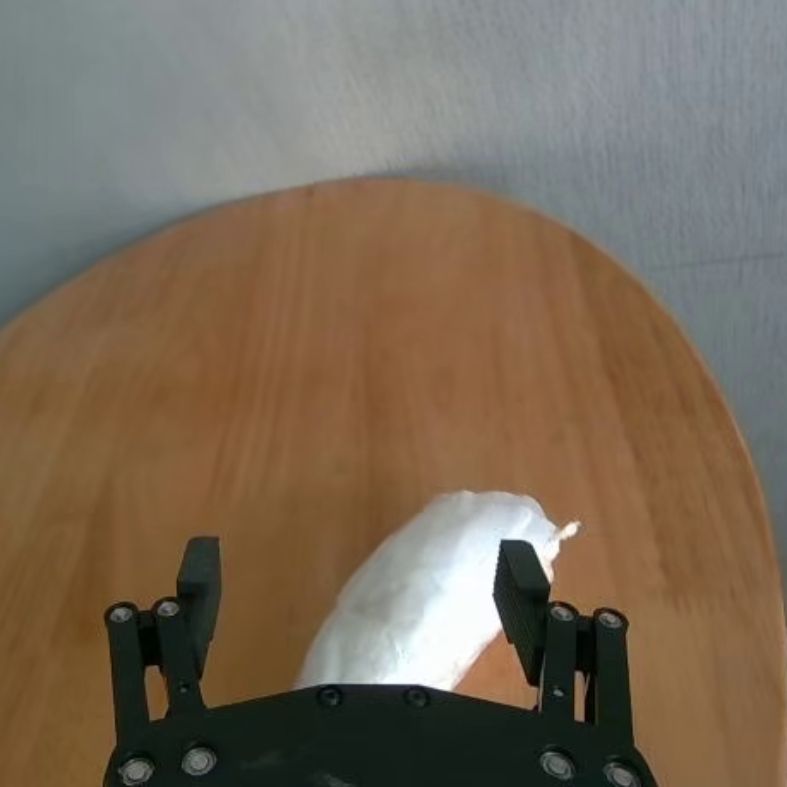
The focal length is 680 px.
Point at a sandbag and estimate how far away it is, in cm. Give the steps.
Pixel: (434, 607)
Opposite edges: (377, 549), (485, 647)
Size in the image = sqrt((485 - 377)^2 + (647 - 549)^2) = 146 px
True size: about 4.7 cm
Depth = focal length * true size / size in the image = 680 * 4.7 / 146 = 21.9 cm
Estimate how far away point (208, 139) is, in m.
0.506
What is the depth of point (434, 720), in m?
0.108
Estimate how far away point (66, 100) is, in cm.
51.9
